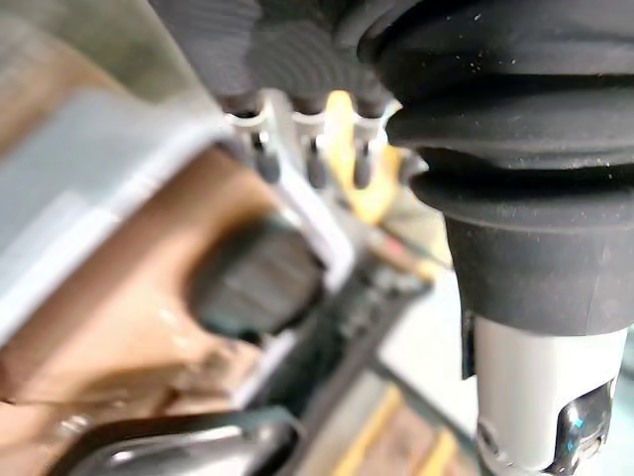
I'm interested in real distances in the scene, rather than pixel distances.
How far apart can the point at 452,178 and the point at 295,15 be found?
0.173 ft

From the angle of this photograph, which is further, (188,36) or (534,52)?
(188,36)

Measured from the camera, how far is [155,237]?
0.263m

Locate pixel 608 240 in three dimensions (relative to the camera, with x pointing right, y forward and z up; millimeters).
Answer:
(53, 56, 1)

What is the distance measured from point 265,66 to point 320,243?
38.1 centimetres

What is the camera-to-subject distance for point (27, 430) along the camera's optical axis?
0.792 ft

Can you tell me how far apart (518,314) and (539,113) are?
0.145 ft

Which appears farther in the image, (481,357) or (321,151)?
(321,151)

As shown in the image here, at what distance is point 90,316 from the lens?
0.240 metres

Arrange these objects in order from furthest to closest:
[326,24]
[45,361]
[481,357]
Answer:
[45,361] > [481,357] > [326,24]

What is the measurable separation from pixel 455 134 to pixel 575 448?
0.101m

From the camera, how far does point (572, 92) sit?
0.045 meters

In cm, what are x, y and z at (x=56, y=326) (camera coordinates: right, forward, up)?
(-20.8, 23.4, -6.2)

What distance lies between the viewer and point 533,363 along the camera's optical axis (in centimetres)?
7.8

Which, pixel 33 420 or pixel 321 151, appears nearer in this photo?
pixel 321 151

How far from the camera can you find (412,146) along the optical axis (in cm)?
7.0

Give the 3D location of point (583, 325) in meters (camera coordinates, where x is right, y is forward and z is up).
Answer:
(0.056, 0.065, -0.017)

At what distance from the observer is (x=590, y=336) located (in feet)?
0.220

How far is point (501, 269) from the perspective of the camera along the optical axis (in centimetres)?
6.6

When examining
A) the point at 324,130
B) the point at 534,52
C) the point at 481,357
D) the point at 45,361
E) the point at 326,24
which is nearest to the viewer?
the point at 534,52

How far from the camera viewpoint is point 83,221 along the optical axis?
23.0 cm

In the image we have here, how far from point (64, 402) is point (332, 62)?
13.05 inches
